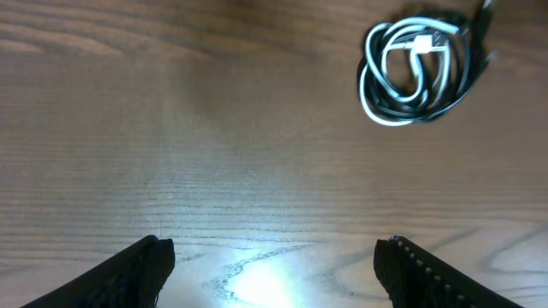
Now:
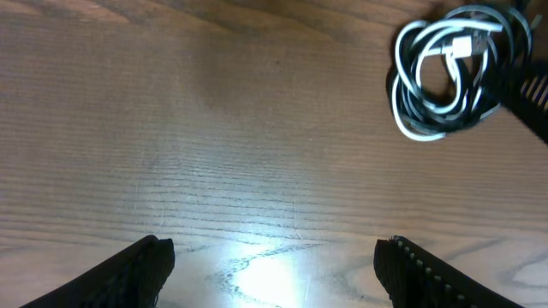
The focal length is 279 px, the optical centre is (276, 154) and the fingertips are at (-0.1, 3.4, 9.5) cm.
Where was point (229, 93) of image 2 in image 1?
[215, 111]
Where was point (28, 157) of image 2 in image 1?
[31, 180]
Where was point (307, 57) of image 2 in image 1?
[283, 76]
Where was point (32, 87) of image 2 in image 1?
[36, 116]
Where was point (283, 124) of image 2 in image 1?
[266, 136]
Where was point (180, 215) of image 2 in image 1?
[175, 225]
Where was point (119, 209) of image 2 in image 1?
[117, 223]
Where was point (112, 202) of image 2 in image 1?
[111, 217]
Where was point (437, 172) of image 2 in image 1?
[410, 170]
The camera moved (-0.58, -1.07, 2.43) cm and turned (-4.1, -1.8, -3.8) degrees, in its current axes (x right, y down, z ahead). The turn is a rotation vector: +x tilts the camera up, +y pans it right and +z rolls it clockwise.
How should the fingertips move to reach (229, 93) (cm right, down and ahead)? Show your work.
Same point in image 1: (215, 111)
Lens distortion: small
Corrected for the turn = (215, 111) rotated by (4.1, 1.8, 3.8) degrees = (227, 87)
Shift in y = 87 - 93 = -6 px, too small to triangulate
Depth by eye ≈ 22.8 cm
Right of the camera = (x - centre x) * depth / focal length = (229 - 276) * 22.8 / 279 = -3.8 cm
Down from the camera = (y - centre y) * depth / focal length = (93 - 154) * 22.8 / 279 = -5.0 cm
From the fingertips = (right, down, depth) - fingertips = (-3.8, -5.0, 22.8) - (-0.1, 3.4, 9.5) = (-3.7, -8.4, 13.3) cm
If I closed now, would that point be between the fingertips? no
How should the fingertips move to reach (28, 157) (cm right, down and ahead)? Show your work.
Same point in image 1: (31, 180)
Lens distortion: small
Corrected for the turn = (31, 180) rotated by (4.1, 1.8, 3.8) degrees = (46, 144)
Shift in x = 46 - 28 = 18 px
Pixels from centre = 46 - 276 = -230 px
Depth = (focal length * move right - pixels from centre * move ahead) / shift = (279 * (-0.58) - (-230) * 2.43) / 18 = (-161.82 - (-558.9)) / 18 = 397.08 / 18 = 22.1 cm
Right of the camera ≈ -19.9 cm
Down from the camera ≈ 0.3 cm
From the fingertips = (right, down, depth) - fingertips = (-19.9, 0.3, 22.1) - (-0.1, 3.4, 9.5) = (-19.8, -3.1, 12.6) cm
If I closed now, would that point be between the fingertips? no
